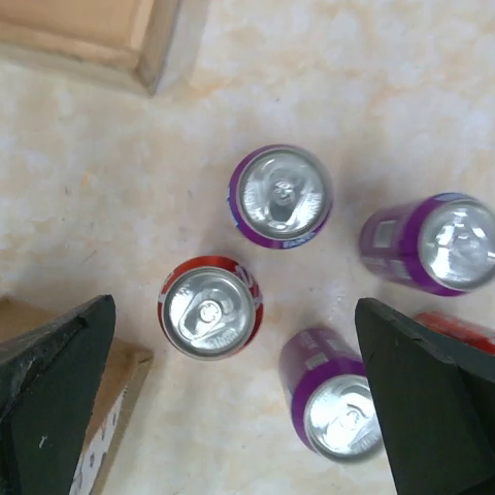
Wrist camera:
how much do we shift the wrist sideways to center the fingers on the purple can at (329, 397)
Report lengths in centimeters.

5.2 cm to the right

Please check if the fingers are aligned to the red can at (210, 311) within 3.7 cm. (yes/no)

no

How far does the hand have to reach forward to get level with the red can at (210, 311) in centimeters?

4.2 cm

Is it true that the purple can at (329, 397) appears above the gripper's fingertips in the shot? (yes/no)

no

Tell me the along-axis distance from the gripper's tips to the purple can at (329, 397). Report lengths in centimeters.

0.5 cm

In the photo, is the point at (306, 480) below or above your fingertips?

below

